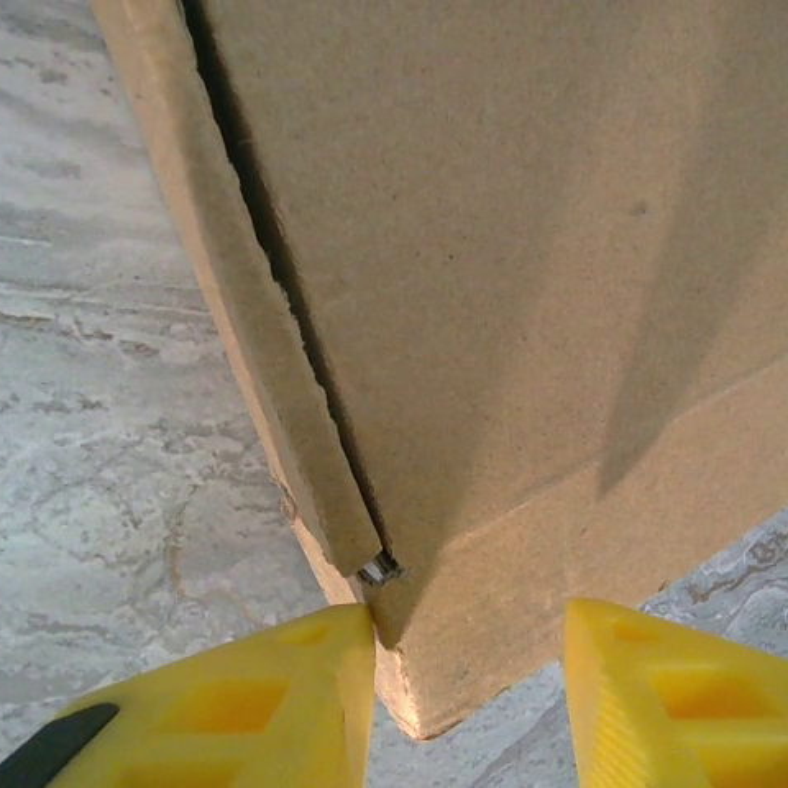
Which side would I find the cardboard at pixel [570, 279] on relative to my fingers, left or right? Right
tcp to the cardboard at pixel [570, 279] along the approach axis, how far 0.022 metres
